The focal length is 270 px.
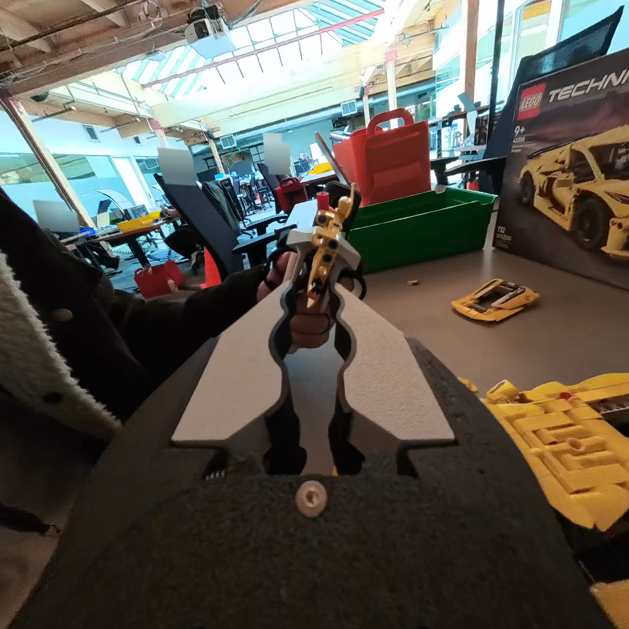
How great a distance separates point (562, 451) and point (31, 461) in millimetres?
408

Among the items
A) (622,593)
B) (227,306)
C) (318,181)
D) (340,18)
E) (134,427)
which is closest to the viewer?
(134,427)

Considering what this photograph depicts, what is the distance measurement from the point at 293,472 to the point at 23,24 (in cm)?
646.1

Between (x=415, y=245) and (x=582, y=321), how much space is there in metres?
0.292

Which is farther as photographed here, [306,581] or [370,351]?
[370,351]

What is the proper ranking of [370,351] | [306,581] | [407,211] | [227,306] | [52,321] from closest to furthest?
[306,581] → [370,351] → [52,321] → [227,306] → [407,211]

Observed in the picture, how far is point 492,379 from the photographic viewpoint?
0.278m

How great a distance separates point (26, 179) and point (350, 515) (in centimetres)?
715.7

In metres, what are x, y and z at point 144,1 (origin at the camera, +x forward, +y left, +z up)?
(3.543, 2.246, 4.150)

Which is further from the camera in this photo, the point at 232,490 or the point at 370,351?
the point at 370,351

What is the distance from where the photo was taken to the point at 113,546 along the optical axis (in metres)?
0.044

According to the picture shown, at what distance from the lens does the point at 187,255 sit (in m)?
3.526

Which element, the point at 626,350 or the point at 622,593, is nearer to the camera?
the point at 622,593

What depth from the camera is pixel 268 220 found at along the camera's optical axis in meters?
1.494

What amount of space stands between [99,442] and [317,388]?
0.249m

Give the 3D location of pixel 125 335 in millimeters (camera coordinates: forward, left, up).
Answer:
(353, 246, -26)

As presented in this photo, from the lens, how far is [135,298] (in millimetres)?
386

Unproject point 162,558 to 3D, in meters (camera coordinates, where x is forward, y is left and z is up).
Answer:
(0.043, 0.024, -0.038)

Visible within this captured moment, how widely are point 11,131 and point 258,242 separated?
647.4 centimetres

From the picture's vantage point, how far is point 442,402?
7.2cm

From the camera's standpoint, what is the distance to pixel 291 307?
0.406ft

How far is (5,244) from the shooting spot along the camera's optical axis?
248 millimetres

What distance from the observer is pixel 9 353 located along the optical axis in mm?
219
